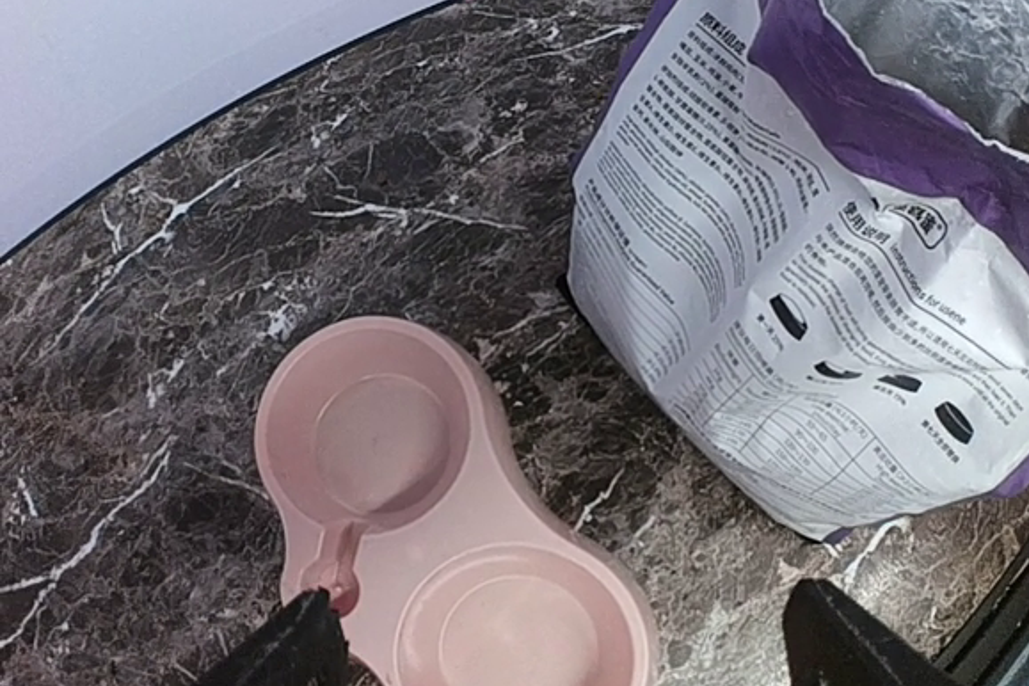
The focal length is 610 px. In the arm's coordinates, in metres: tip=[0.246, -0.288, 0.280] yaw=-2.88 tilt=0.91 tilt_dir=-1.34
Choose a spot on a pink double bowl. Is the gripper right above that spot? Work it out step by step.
Pink double bowl: at (487, 617)
Spot straight below the gripper: (548, 609)
Offset right in the image ≈ -0.036 m
Offset up in the image ≈ -0.006 m
Image right, in the arm's axes = (cos(yaw), sin(yaw)) = (cos(-2.88), sin(-2.88)) = (-0.966, -0.259)
Image up, in the arm's axes = (-sin(yaw), cos(yaw)) = (0.259, -0.966)
Move = offset right · image right + offset up · image up = -0.036 · (-0.966, -0.259) + (-0.006) · (0.259, -0.966) = (0.033, 0.015) m
Target = tip + move = (0.246, -0.288) + (0.033, 0.015) = (0.279, -0.273) m
Length of the move = √(0.033² + 0.015²) = 0.036 m
Lined up (within 0.02 m)? 0.036 ≥ 0.02, so no
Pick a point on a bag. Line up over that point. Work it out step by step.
Bag: at (875, 303)
Spot straight below the gripper: (548, 609)
Offset right in the image ≈ 0.098 m
Offset up in the image ≈ 0.083 m
Image right, in the arm's axes = (cos(yaw), sin(yaw)) = (cos(-2.88), sin(-2.88)) = (-0.966, -0.259)
Image up, in the arm's axes = (-sin(yaw), cos(yaw)) = (0.259, -0.966)
Move = offset right · image right + offset up · image up = 0.098 · (-0.966, -0.259) + 0.083 · (0.259, -0.966) = (-0.073, -0.106) m
Target = tip + move = (0.246, -0.288) + (-0.073, -0.106) = (0.173, -0.394) m
Length of the move = √((-0.073)² + (-0.106)²) = 0.129 m
Lined up to begin with (within 0.02 m)? 0.129 ≥ 0.02, so no
